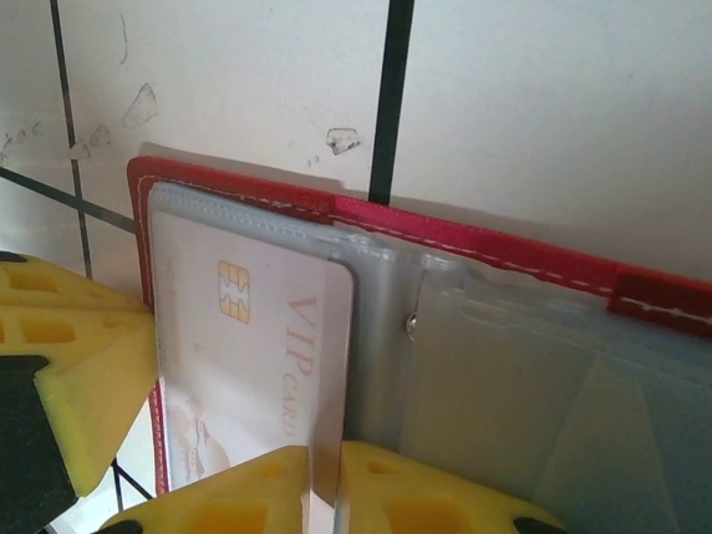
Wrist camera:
Q: Find how much the card holder seen at <560, 403> is above or below the end effector axis, per the wrist camera.
a: up: 3.0 cm b: down: 3.0 cm
A: a
Q: Could you work out how far sideways the hand must move to line up with the card holder seen at <560, 403>?
a: left: 3.0 cm b: right: 3.0 cm
A: b
